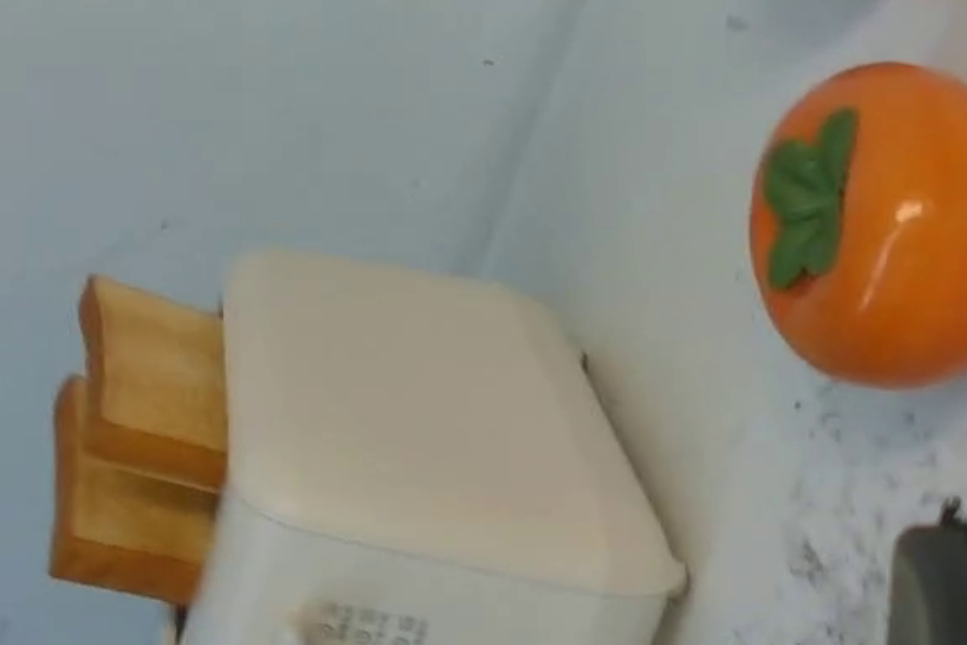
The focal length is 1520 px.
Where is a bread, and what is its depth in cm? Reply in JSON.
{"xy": [140, 442], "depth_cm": 51.9}
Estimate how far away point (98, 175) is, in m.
0.80
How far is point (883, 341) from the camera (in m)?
0.37
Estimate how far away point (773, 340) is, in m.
0.53
